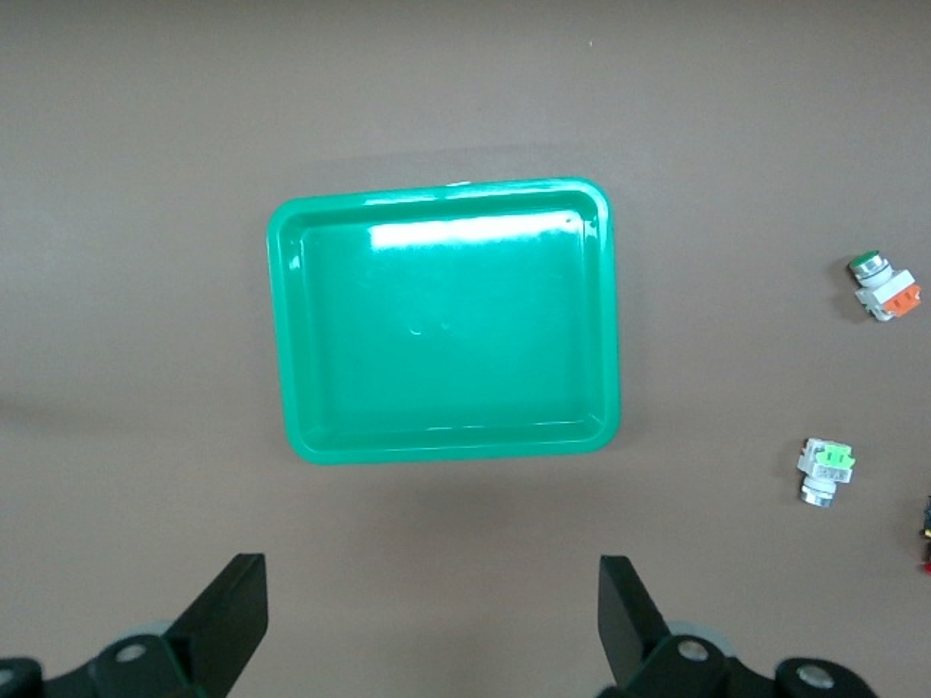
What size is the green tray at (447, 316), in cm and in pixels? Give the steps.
Real size ~ 33.0 cm
Opposite edges: (276, 331), (616, 313)
Apparent size = sqrt((616 - 276)**2 + (331 - 313)**2) = 340 px
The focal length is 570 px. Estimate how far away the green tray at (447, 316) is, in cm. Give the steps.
Depth = focal length * real size / apparent size = 570 * 33.0 / 340 = 55.3 cm
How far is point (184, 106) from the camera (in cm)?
56.4
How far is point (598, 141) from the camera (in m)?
0.55
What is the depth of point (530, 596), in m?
0.60
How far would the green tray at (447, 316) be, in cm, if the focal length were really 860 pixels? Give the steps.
Depth = focal length * real size / apparent size = 860 * 33.0 / 340 = 83.5 cm
